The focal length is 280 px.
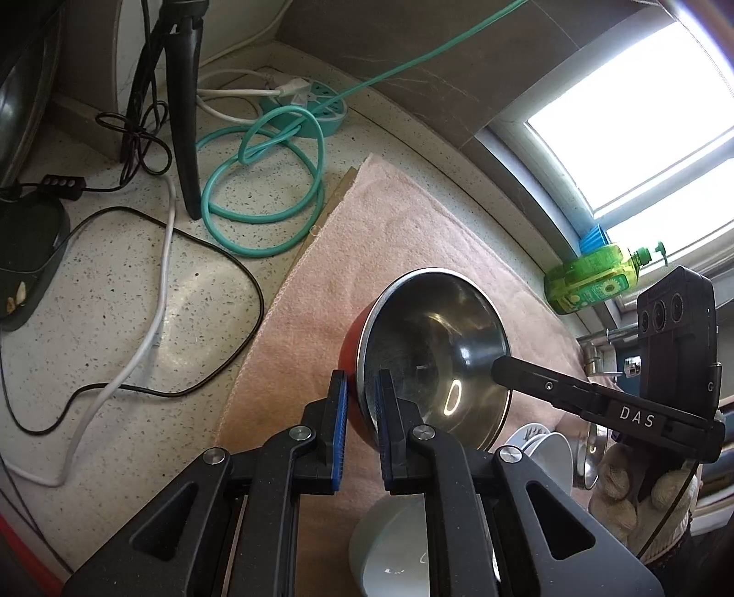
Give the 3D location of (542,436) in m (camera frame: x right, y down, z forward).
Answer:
(0.188, 0.136, 0.225)

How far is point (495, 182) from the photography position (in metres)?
0.41

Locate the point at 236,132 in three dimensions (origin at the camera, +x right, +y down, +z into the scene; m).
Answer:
(-0.142, -0.193, 0.252)

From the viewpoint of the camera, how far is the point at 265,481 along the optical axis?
0.06 metres

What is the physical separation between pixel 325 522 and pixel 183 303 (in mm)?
195

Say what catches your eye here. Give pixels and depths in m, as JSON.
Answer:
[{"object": "bowl", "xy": [431, 358], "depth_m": 0.180}]

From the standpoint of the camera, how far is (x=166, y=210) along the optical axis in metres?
0.19

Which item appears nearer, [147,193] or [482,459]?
[482,459]

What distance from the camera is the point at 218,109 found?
250 mm

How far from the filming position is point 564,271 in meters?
0.45

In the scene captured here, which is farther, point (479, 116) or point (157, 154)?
point (479, 116)

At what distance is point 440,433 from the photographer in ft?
0.25

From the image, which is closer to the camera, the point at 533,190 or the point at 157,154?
the point at 157,154

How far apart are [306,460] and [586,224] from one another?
73.0cm

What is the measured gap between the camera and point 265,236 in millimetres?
237

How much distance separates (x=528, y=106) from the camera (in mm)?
352

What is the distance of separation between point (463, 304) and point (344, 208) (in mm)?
128

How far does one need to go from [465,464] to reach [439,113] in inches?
17.49
